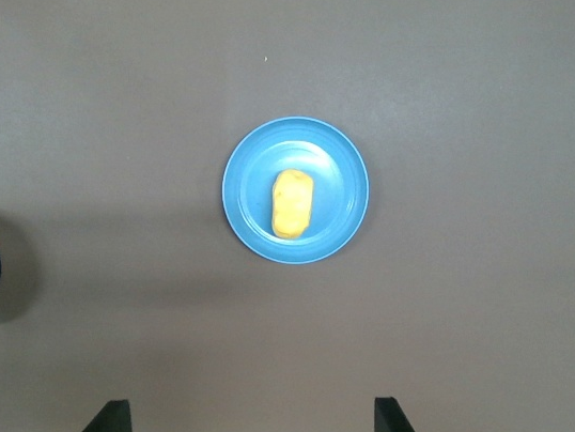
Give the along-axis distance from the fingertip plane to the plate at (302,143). 416 millimetres
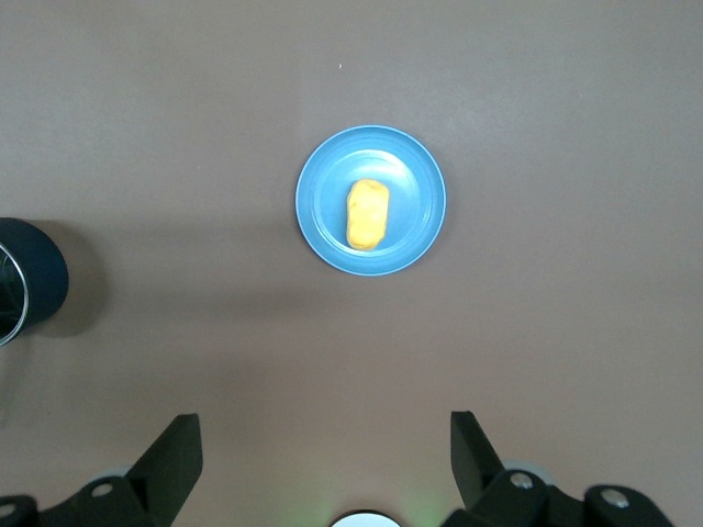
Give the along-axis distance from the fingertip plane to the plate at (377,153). 418 millimetres
